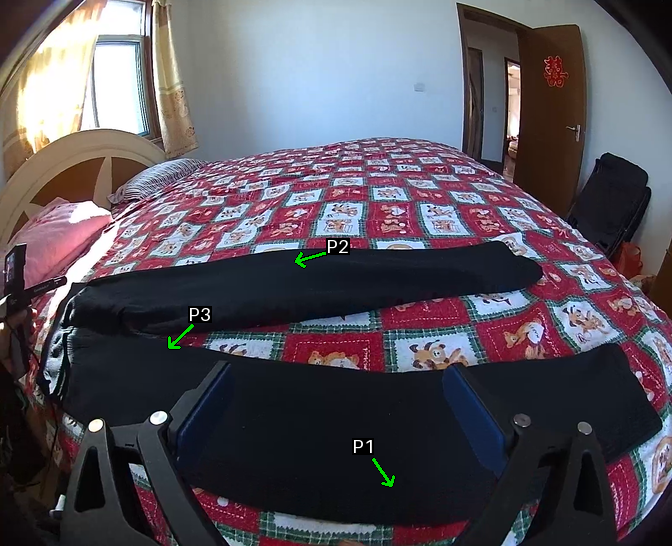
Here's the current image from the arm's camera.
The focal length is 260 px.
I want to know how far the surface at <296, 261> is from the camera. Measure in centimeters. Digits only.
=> 35.2
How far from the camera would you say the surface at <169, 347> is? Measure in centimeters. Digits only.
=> 23.6
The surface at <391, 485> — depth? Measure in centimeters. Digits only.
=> 13.4
